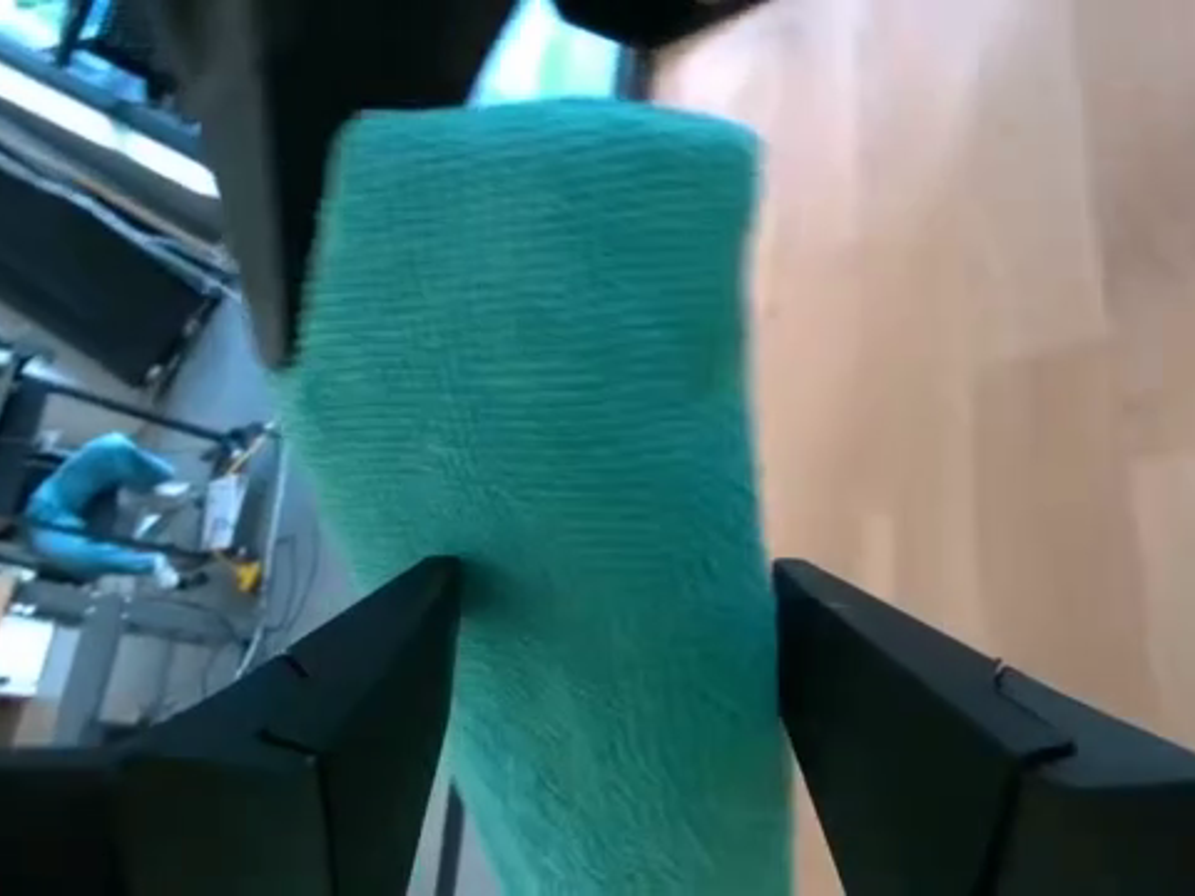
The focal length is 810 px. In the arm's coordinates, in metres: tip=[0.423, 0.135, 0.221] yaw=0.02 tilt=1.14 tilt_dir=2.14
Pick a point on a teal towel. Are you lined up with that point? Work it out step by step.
Teal towel: pixel (516, 384)
Where the gripper would land, going straight down: (622, 596)
Error right in the image: about 0.008 m (measured parallel to the ground, though from here the point appears left of the landing spot)
Error up in the image: about 0.019 m
Image right, in the arm's axes = (cos(yaw), sin(yaw)) = (cos(0.02), sin(0.02)) = (1.000, 0.020)
Image up, in the arm's axes = (-sin(yaw), cos(yaw)) = (-0.020, 1.000)
Move = error right * image right + error up * image up = 0.008 * (1.000, 0.020) + 0.019 * (-0.020, 1.000) = (0.008, 0.019) m
Goal = tip + move = (0.423, 0.135) + (0.008, 0.019) = (0.431, 0.154) m
Distance to move = sqrt(0.008^2 + 0.019^2) = 0.021 m
Lined up (within 0.02 m)? 0.021 >= 0.02, so no
